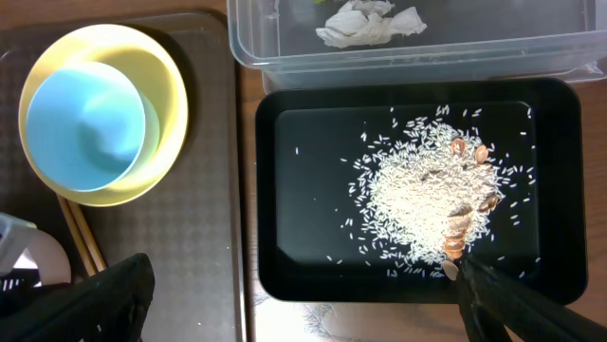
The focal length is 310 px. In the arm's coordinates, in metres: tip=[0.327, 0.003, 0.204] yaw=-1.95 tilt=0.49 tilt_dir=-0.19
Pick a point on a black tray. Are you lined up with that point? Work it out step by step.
Black tray: pixel (310, 120)
Going straight down, the gripper lands at: (322, 216)
Offset right in the image: about -0.013 m
Offset up in the image: about 0.096 m
Image right, in the arm's axes = (cos(yaw), sin(yaw)) = (cos(-1.95), sin(-1.95)) = (-0.370, -0.929)
Image up, in the arm's axes = (-sin(yaw), cos(yaw)) = (0.929, -0.370)
Move = offset right * image right + offset up * image up = -0.013 * (-0.370, -0.929) + 0.096 * (0.929, -0.370) = (0.094, -0.023) m
Target = tip + move = (0.327, 0.003) + (0.094, -0.023) = (0.421, -0.020) m
Distance to move = sqrt(0.094^2 + (-0.023)^2) = 0.097 m
Lined up (within 0.02 m)? 0.097 >= 0.02, so no
